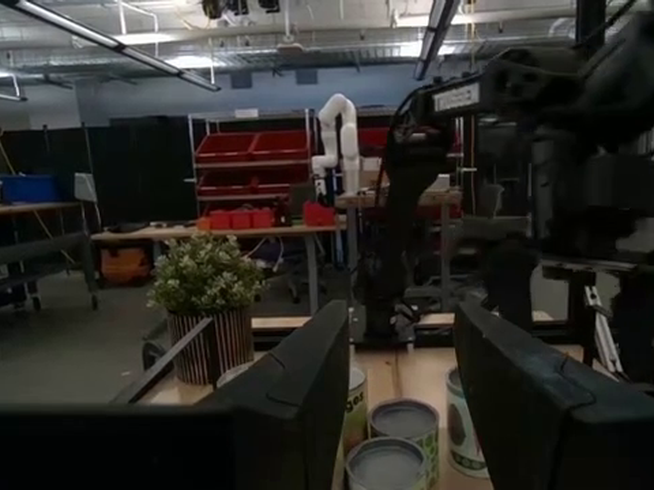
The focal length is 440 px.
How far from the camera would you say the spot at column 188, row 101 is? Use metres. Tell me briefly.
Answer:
It's about 5.36 m away.
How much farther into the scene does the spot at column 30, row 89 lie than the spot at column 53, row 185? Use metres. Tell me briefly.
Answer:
Roughly 1.58 m farther from the camera.
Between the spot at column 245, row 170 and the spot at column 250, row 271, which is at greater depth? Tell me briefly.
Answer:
The spot at column 245, row 170 is more distant.
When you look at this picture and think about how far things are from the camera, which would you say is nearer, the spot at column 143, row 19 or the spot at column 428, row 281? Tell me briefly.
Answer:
That's the spot at column 428, row 281.
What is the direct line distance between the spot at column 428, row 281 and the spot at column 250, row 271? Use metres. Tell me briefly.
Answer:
About 2.41 m, straight-line.
